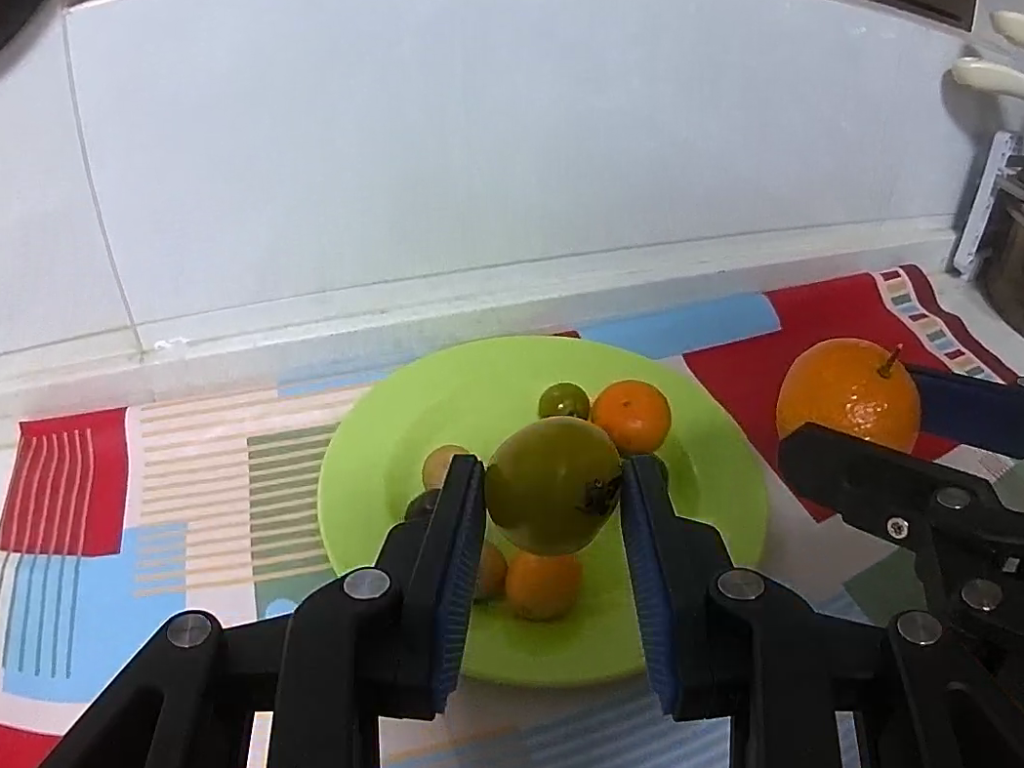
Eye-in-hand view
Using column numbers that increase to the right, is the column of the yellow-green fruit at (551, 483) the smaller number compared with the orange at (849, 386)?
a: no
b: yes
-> b
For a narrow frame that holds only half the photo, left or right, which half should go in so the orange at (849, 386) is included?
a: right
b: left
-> a
